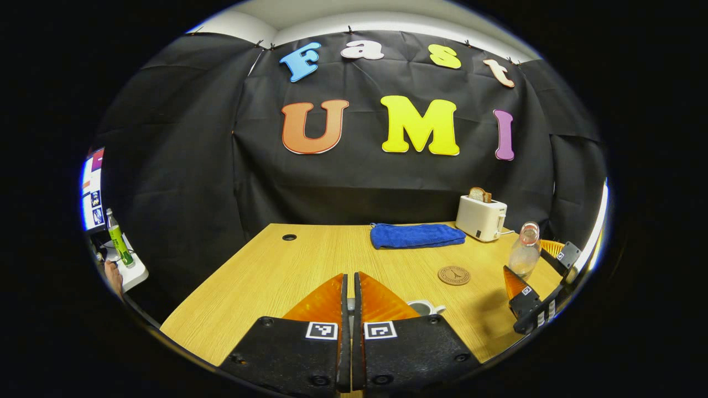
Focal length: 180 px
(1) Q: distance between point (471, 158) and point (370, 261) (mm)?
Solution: 638
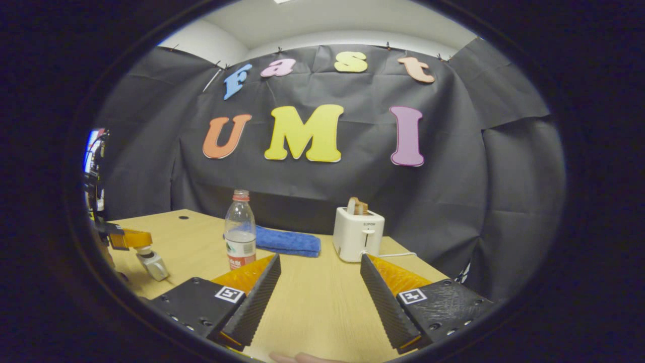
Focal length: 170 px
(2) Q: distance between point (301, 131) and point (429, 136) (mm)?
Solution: 576
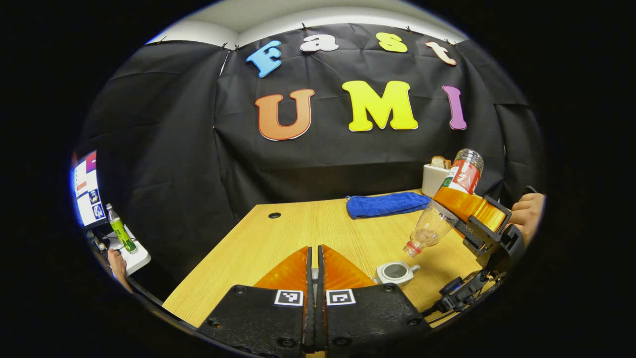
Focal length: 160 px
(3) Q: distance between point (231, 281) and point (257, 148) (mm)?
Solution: 641
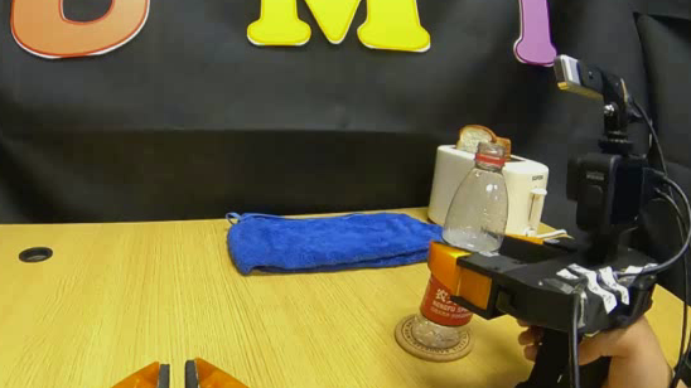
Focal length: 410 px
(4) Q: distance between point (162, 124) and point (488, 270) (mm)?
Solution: 543
